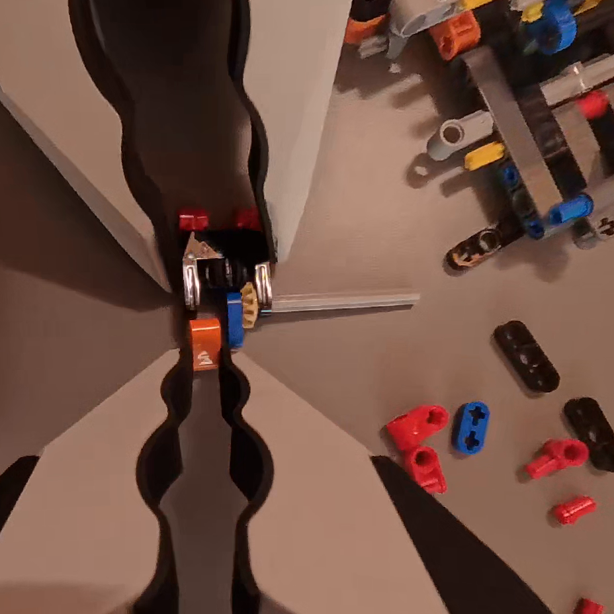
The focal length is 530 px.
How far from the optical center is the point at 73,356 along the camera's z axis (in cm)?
14.7

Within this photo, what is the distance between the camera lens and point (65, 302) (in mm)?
149

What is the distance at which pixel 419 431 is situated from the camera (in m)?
0.154

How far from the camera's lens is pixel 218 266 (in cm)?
14.9

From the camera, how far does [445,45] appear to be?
17.5 cm
